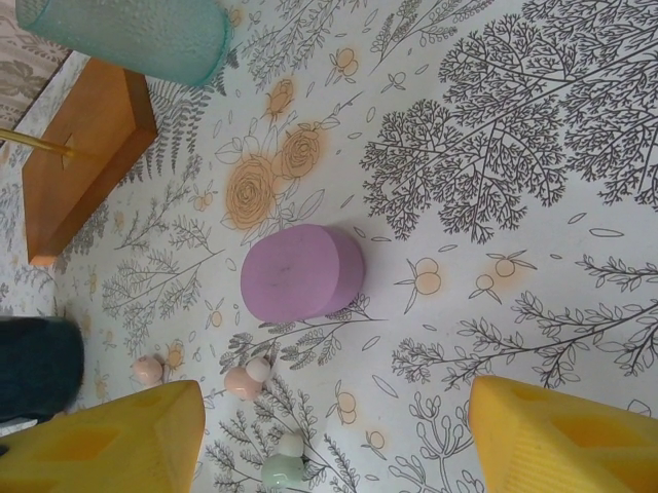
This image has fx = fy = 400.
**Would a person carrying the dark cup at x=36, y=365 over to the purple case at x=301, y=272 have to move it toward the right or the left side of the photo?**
right

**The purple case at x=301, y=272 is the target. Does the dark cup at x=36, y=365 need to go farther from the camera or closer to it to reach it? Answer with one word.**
closer

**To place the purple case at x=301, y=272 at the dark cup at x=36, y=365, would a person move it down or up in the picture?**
down

